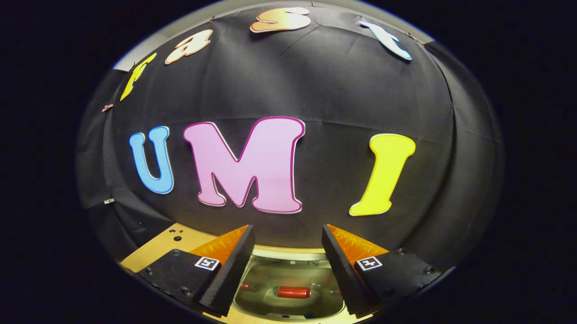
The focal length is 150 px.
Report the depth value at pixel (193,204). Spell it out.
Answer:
forty-five centimetres
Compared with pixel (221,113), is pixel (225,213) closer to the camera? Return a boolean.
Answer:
false
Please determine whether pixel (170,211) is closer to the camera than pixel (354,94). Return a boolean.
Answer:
false
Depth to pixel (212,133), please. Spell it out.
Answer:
thirty-three centimetres
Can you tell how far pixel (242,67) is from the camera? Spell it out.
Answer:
twenty-seven centimetres
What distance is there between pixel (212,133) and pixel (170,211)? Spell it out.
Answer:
fifty-four centimetres
